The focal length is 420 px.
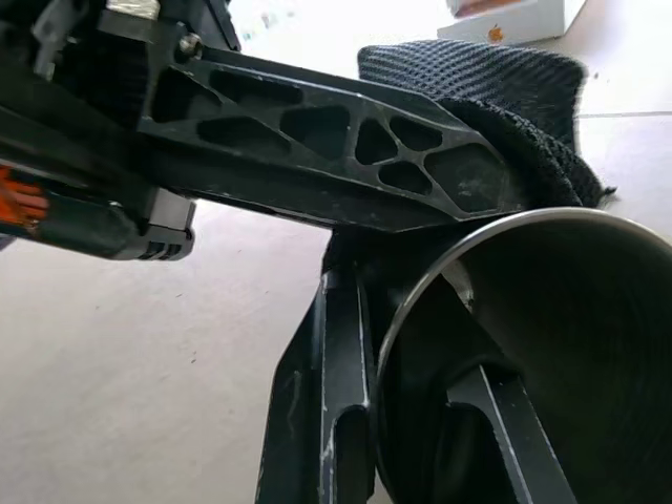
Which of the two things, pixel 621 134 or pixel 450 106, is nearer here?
pixel 450 106

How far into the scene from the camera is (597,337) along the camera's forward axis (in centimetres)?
9.0

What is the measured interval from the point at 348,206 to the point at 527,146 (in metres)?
0.039

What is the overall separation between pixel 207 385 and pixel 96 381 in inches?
3.21

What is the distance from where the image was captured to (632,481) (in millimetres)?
81

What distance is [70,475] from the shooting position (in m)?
0.182

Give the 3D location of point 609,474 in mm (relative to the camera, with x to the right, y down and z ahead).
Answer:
(57, 46, 84)

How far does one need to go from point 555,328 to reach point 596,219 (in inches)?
1.81

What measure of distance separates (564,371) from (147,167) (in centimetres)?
10.2

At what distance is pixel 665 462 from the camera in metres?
0.077

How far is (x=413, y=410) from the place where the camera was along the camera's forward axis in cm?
6.0

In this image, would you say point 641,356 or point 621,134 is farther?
point 621,134

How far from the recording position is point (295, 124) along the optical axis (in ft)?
0.229

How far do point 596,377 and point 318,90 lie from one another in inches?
3.37

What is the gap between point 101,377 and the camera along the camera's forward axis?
228 millimetres

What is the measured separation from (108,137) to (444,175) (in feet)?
0.190

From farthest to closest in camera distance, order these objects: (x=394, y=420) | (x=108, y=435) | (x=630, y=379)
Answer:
(x=108, y=435), (x=630, y=379), (x=394, y=420)

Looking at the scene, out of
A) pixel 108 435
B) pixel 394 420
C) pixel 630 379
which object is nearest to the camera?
pixel 394 420

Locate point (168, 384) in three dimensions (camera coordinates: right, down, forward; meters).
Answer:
(-0.079, 0.065, 0.201)

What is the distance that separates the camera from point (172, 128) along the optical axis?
6.9cm

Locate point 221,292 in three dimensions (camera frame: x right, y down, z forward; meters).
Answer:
(-0.063, 0.023, 0.242)

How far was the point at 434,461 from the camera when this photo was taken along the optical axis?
0.192 feet
